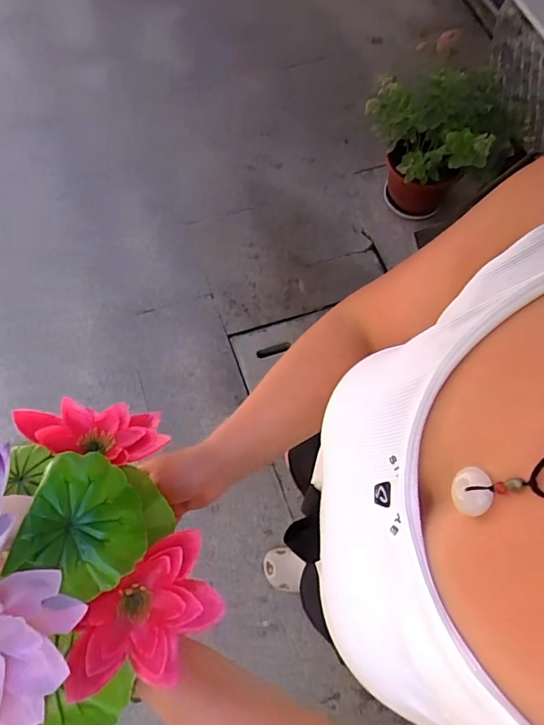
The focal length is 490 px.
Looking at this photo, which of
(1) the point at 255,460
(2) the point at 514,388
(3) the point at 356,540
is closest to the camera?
(2) the point at 514,388

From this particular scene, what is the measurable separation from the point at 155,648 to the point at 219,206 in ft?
5.430

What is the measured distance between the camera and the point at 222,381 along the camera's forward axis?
1561 millimetres

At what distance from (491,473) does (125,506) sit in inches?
9.92

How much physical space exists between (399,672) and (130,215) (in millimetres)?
1702

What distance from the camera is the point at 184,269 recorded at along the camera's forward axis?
1.704 m

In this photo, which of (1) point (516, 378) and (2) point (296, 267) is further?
(2) point (296, 267)

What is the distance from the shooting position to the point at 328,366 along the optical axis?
1.520 feet

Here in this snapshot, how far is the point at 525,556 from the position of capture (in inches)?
8.91

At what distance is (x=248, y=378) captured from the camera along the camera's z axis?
1.544m

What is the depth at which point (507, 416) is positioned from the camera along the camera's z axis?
25.6cm

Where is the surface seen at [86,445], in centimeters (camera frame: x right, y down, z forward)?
(-15.8, 7.0, 42.1)

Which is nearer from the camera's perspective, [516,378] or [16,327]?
[516,378]

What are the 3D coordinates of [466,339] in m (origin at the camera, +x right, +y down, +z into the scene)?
(0.113, -0.013, 0.286)

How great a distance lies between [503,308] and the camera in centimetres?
27.3

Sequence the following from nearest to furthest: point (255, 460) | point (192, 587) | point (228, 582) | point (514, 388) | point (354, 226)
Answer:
1. point (514, 388)
2. point (192, 587)
3. point (255, 460)
4. point (228, 582)
5. point (354, 226)

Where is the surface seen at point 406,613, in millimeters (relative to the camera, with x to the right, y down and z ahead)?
(81, 151, 297)

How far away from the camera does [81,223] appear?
1.754m

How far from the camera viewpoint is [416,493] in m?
0.299

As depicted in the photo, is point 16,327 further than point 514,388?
Yes

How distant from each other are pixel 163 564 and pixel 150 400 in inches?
46.20

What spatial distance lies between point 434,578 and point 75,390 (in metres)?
1.429

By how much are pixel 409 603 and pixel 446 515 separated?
6.4 cm
